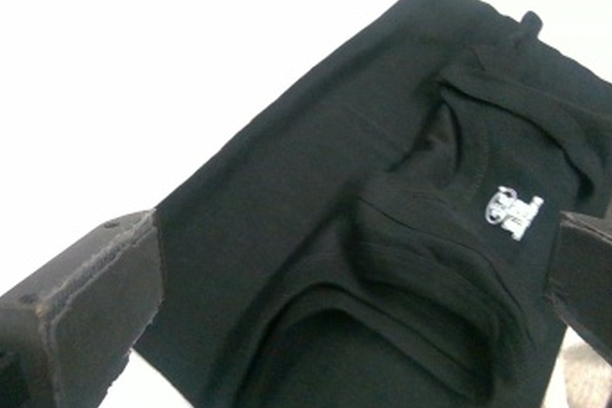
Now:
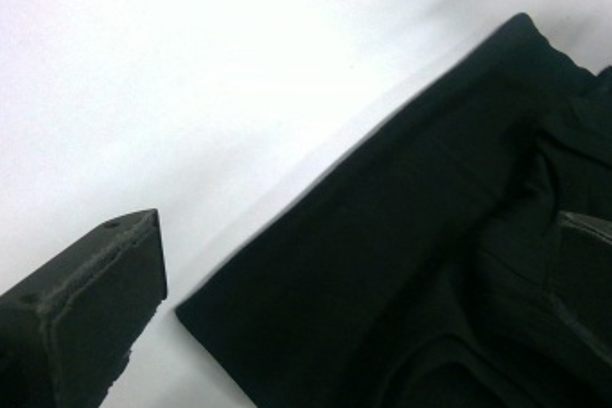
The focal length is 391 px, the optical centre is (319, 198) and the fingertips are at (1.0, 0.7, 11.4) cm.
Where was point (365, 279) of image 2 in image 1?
[260, 240]
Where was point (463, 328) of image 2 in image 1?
[345, 277]
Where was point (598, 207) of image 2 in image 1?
[498, 151]
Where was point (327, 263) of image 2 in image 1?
[223, 228]
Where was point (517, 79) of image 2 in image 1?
[432, 33]
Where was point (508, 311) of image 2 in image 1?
[382, 257]
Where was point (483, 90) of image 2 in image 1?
[395, 47]
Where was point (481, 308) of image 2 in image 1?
[359, 256]
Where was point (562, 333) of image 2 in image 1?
[434, 272]
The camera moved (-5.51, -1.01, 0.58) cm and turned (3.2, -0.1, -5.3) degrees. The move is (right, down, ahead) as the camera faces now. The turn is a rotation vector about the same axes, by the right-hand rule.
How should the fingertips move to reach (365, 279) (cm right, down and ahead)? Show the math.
In image 1: (260, 240)
Lens distortion: small
Without the rotation = (260, 240) rotated by (-3.2, 0.1, 5.3) degrees = (256, 257)
Shift in x = 256 - 365 = -109 px
Pixels from centre = 256 - 319 = -63 px
Depth = (focal length * move right - pixels from centre * move ahead) / shift = (391 * (-5.51) - (-63) * 0.58) / (-109) = (-2154.41 - (-36.54)) / (-109) = -2117.87 / (-109) = 19.4 cm
Right of the camera = (x - centre x) * depth / focal length = (365 - 319) * 19.4 / 391 = 2.3 cm
Down from the camera = (y - centre y) * depth / focal length = (279 - 198) * 19.4 / 391 = 4.0 cm
Offset = (right, down, depth) - fingertips = (2.3, 4.0, 19.4) - (1.0, 0.7, 11.4) = (1.3, 3.3, 8.0) cm
Is that point where the fingertips would close? no
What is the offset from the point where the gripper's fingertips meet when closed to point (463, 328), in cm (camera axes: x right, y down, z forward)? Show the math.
In image 1: (345, 277)
Lens distortion: small
Without the rotation = (345, 277) rotated by (-3.2, 0.1, 5.3) degrees = (338, 302)
Shift in x = 338 - 463 = -125 px
Pixels from centre = 338 - 319 = 19 px
Depth = (focal length * move right - pixels from centre * move ahead) / shift = (391 * (-5.51) - 19 * 0.58) / (-125) = (-2154.41 - 11.02) / (-125) = -2165.43 / (-125) = 17.3 cm
Right of the camera = (x - centre x) * depth / focal length = (463 - 319) * 17.3 / 391 = 6.4 cm
Down from the camera = (y - centre y) * depth / focal length = (328 - 198) * 17.3 / 391 = 5.8 cm
Offset = (right, down, depth) - fingertips = (6.4, 5.8, 17.3) - (1.0, 0.7, 11.4) = (5.4, 5.1, 5.9) cm
Is that point where the fingertips would close? no
